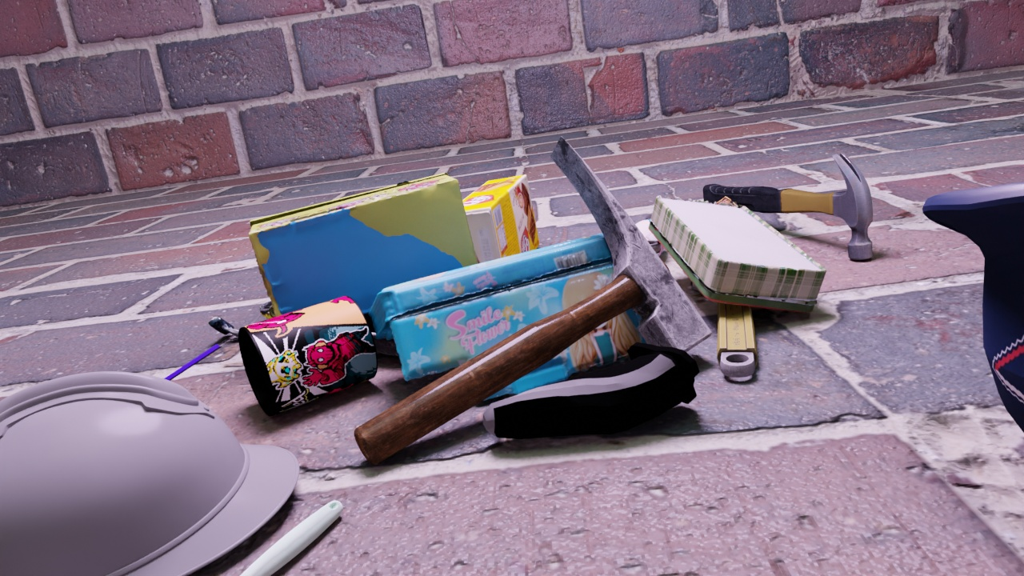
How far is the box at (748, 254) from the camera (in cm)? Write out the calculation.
Opposite edges: (657, 197), (804, 311)
Actual span across the view ~ 19.3 cm
Span in pixels = sqrt((804 - 657)**2 + (311 - 197)**2) = 186 px
Focal length ~ 730 px
Depth = focal length * actual span / span in pixels = 730 * 19.3 / 186 = 75.7 cm
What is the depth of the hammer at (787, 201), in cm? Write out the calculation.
Opposite edges: (703, 186), (872, 256)
Actual span across the view ~ 24.1 cm
Span in pixels = sqrt((872 - 703)**2 + (256 - 186)**2) = 183 px
Depth = focal length * actual span / span in pixels = 730 * 24.1 / 183 = 96.1 cm
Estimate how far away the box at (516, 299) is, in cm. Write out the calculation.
Opposite edges: (376, 337), (612, 278)
Actual span across the view ~ 22.3 cm
Span in pixels = sqrt((612 - 376)**2 + (337 - 278)**2) = 243 px
Depth = focal length * actual span / span in pixels = 730 * 22.3 / 243 = 67.0 cm
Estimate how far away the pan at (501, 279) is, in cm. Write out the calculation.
Opposite edges: (376, 338), (602, 236)
Actual span across the view ~ 27.1 cm
Span in pixels = sqrt((602 - 376)**2 + (338 - 236)**2) = 248 px
Depth = focal length * actual span / span in pixels = 730 * 27.1 / 248 = 79.8 cm
